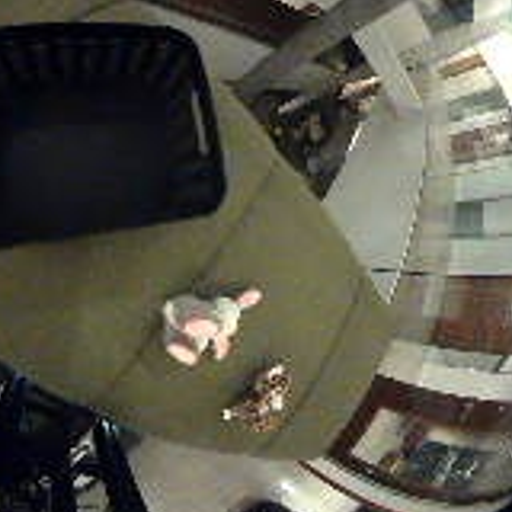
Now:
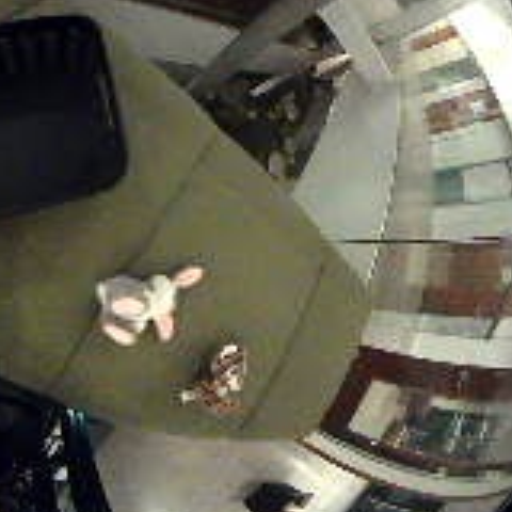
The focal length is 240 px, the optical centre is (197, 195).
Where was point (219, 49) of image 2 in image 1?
[251, 65]
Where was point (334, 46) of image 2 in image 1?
[363, 69]
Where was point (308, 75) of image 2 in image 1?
[335, 96]
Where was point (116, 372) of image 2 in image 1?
[168, 389]
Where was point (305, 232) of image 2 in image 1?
[347, 260]
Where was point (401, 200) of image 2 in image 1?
[423, 230]
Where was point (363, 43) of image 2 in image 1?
[393, 67]
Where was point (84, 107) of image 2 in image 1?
[161, 122]
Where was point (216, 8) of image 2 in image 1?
[250, 23]
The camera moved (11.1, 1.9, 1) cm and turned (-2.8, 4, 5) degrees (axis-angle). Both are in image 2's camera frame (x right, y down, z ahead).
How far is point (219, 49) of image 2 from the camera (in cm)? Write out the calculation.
In image 1: (251, 65)
Lens distortion: too large to triangulate
Depth by eye: about 463.5 cm
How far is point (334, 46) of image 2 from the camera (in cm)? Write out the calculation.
In image 1: (363, 69)
Lens distortion: too large to triangulate
Depth by eye: about 469.3 cm
